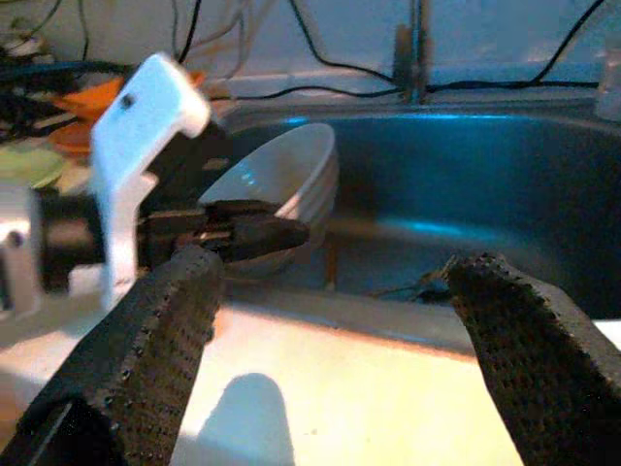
1. What is the distance between the camera and point (365, 395)? In cm, please.
approx. 16.1 cm
2. What is the distance between the camera and point (111, 177)? In cm, please.
approx. 14.7 cm
3. What is the distance between the camera and point (241, 60)? In cm, please.
approx. 63.2 cm
4. What is the distance between the camera and point (330, 327)? In cm, please.
approx. 19.4 cm
5. What is the distance between the camera and point (94, 418)? In cm, please.
approx. 5.2 cm
6. What is the distance between the camera and point (576, 393)? In cm, please.
approx. 6.2 cm
